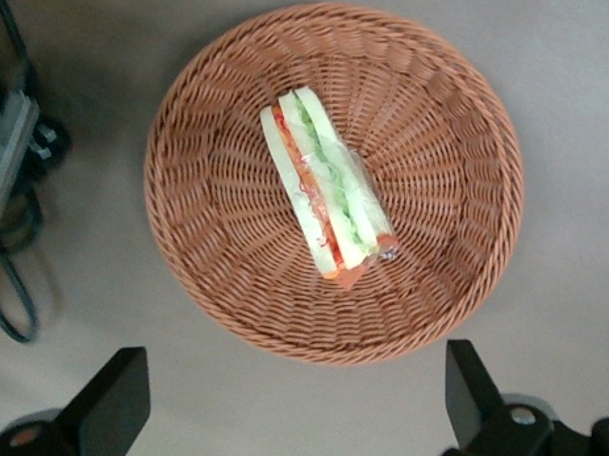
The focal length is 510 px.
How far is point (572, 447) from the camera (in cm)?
10.3
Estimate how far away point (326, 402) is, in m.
0.514
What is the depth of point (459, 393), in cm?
13.0
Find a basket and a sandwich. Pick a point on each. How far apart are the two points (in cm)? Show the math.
Basket: pixel (454, 114), depth ≈ 40.5 cm
Sandwich: pixel (329, 187), depth ≈ 34.7 cm
Difference across the image ≈ 11.0 cm
Depth difference = 40.5 − 34.7 = 5.8 cm
Straight-line distance = √(difference across the image² + depth difference²) = √(11.0² + 5.8²) = 12.4 cm
